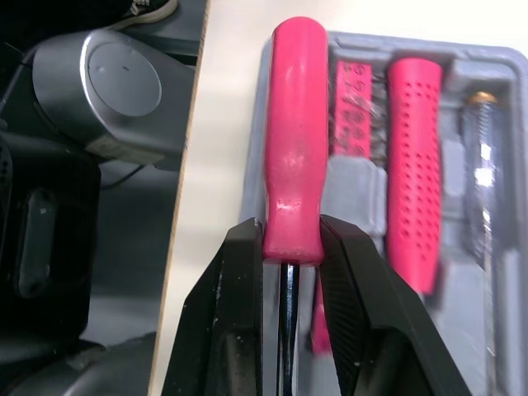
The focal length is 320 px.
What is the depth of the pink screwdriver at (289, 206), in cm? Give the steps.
Actual size: about 1.5 cm
Opposite edges: (267, 206), (318, 207)
Size in the image = sqrt((318 - 267)^2 + (207 - 206)^2) = 51 px
Depth = focal length * actual size / size in the image = 320 * 1.5 / 51 = 9.4 cm
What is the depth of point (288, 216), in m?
0.09
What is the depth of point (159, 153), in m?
0.27
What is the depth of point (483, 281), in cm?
12.6
